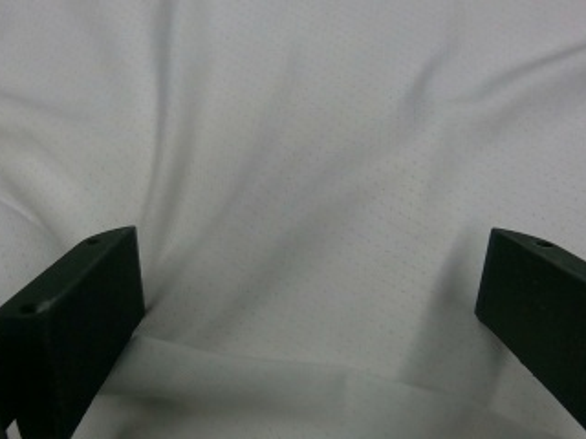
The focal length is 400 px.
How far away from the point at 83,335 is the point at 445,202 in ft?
0.38

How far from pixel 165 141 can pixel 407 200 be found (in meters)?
0.09

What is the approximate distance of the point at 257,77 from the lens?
148 millimetres

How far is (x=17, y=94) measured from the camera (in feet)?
0.49

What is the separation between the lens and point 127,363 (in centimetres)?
10.2

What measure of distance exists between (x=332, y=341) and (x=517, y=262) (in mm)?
62

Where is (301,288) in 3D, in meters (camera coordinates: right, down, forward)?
(0.003, 0.023, 0.132)

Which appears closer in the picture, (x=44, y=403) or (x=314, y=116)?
(x=44, y=403)

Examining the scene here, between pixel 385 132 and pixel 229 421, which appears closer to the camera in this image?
pixel 229 421

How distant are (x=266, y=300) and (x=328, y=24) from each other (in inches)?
4.18

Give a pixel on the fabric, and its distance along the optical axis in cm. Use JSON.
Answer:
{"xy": [299, 183], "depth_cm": 13.9}

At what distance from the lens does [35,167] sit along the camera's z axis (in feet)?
0.47

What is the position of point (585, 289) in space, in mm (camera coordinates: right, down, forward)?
(52, 13, 72)

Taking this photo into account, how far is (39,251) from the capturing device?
0.13m

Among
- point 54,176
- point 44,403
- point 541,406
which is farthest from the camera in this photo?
point 54,176

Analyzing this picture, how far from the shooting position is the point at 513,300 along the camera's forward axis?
8.9cm

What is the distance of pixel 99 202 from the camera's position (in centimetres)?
13.9

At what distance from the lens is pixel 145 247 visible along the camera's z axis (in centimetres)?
13.3
